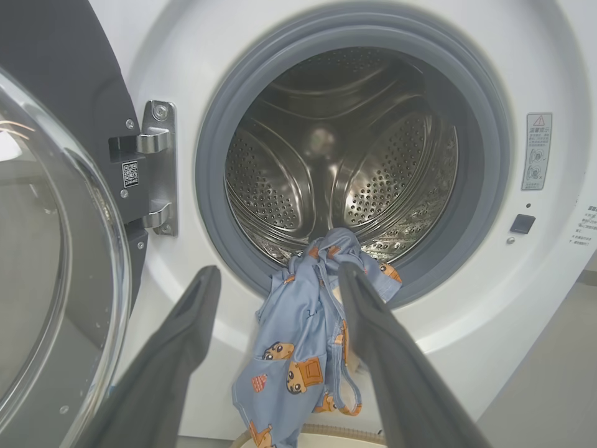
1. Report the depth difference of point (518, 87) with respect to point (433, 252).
-10.1 centimeters.
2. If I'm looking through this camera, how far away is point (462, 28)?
27.3 centimeters.
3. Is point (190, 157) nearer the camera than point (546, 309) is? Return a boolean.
True
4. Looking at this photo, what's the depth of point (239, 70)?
27.7 centimeters.
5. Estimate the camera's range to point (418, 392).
6.0 centimeters.
